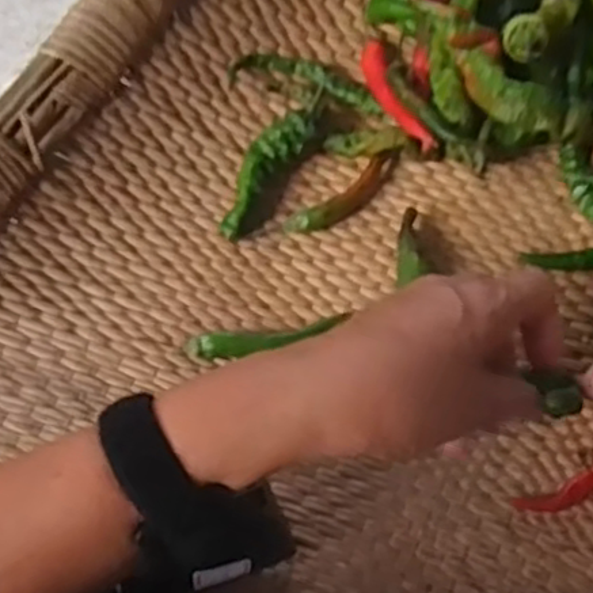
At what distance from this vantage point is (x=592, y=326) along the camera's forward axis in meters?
0.449

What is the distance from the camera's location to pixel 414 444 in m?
0.311

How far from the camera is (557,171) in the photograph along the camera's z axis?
19.26 inches

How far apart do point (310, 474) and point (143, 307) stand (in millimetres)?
127

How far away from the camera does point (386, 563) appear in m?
0.377

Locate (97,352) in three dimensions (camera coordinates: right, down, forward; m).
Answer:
(-0.101, 0.029, 0.437)

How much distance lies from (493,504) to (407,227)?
0.510ft

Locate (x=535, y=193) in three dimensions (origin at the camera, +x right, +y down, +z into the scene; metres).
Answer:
(0.133, -0.057, 0.489)

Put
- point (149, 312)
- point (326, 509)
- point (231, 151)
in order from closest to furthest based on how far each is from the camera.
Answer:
point (326, 509) → point (149, 312) → point (231, 151)

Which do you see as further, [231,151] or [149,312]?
[231,151]

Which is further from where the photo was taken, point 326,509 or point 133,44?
point 133,44

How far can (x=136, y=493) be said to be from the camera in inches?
11.25

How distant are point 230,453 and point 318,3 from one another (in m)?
0.342

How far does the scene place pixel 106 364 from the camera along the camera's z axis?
1.425 feet

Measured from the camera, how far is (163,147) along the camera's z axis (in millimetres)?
491

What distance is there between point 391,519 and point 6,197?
24.9cm

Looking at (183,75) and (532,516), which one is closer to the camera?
(532,516)

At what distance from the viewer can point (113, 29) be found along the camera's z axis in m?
0.467

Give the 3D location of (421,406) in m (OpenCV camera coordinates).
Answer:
(0.044, 0.039, 0.305)

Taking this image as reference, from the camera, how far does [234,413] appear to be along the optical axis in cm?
28.9

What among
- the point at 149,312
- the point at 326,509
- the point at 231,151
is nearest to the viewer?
the point at 326,509

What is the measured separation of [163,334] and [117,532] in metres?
0.172

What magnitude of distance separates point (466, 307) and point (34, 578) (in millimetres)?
180
